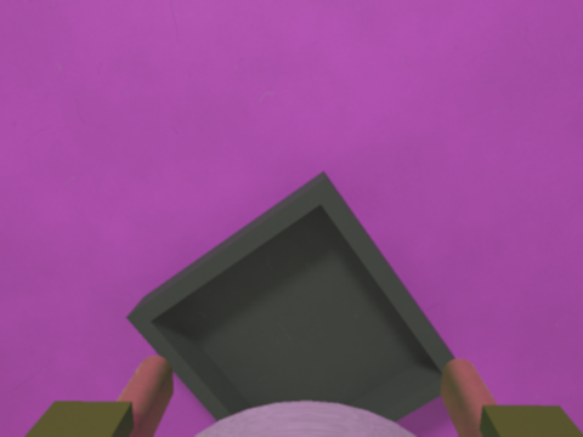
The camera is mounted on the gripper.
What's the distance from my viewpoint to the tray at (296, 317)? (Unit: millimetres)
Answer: Its depth is about 234 millimetres.
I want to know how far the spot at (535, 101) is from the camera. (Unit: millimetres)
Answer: Around 206 millimetres.
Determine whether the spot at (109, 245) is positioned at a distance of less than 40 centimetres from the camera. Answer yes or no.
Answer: Yes
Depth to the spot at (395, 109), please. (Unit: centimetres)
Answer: Roughly 21.0 centimetres.
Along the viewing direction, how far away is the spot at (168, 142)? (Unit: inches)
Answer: 8.6 inches.
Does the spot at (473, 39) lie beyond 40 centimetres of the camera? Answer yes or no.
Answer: No
